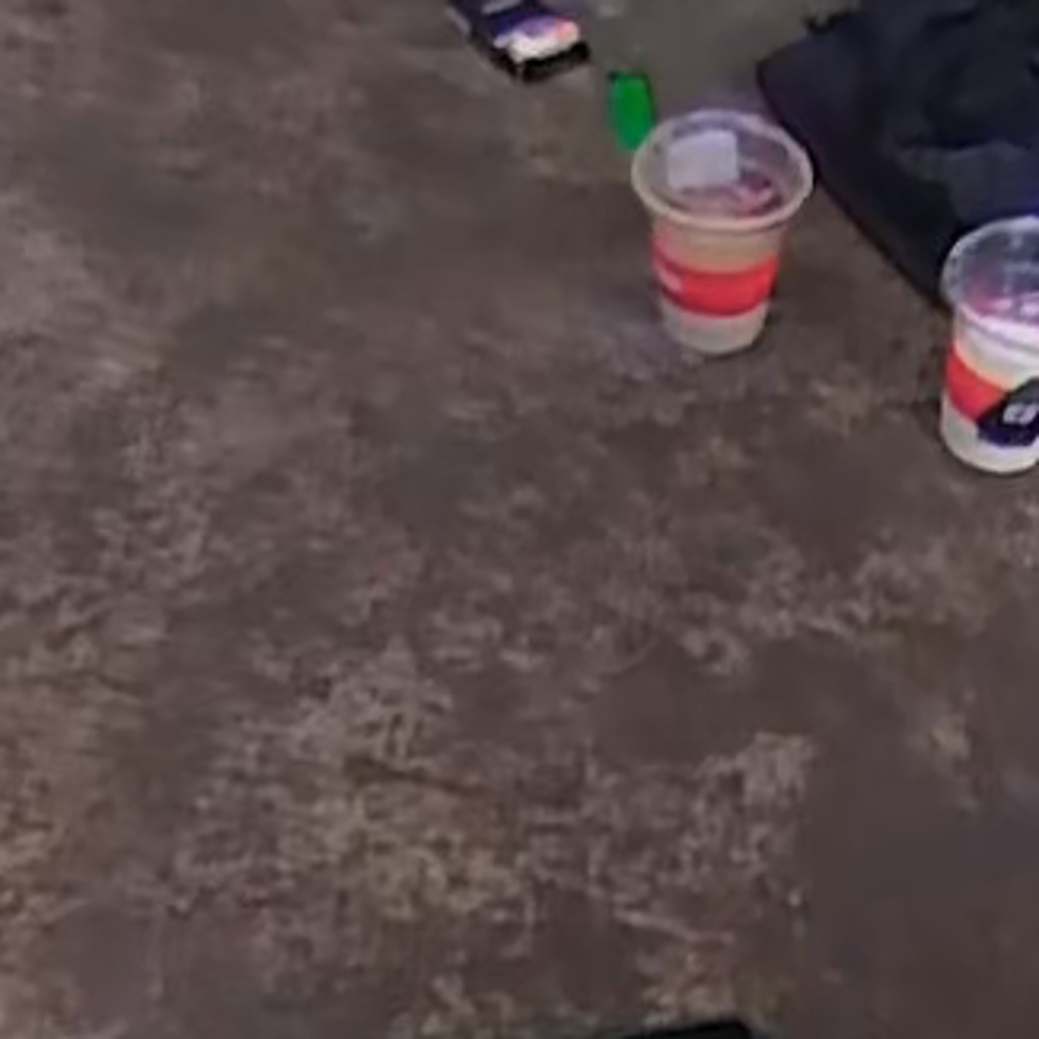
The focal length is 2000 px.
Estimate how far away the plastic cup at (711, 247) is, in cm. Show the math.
Endpoints: (721, 108), (721, 355)
Real size ≈ 13.7 cm
Size in the image = 355 - 108 = 247 px
Distance = focal length · real size / size in the image = 2000 · 13.7 / 247 = 110.9 cm
